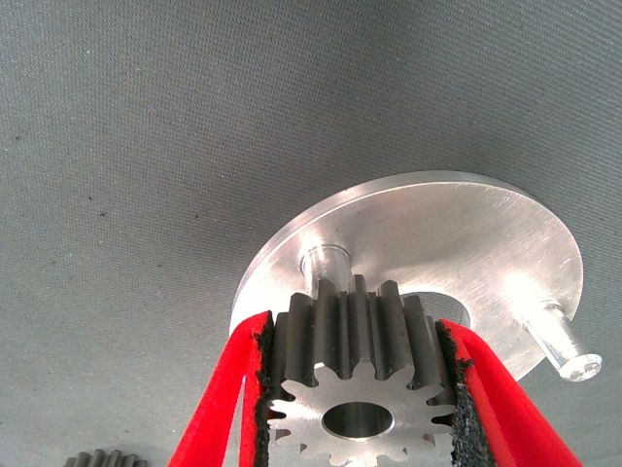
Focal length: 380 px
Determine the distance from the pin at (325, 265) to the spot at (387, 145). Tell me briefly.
About 1.5 in apart.
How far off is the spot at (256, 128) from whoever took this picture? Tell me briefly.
Estimated at 4.0 in.
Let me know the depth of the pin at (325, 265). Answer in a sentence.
The pin at (325, 265) sits about 4.3 in away.
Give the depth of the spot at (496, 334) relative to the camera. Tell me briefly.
5.9 in, roughly.
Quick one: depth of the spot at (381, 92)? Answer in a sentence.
It's 3.9 in away.
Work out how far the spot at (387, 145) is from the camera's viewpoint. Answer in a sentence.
The spot at (387, 145) sits about 4.2 in away.
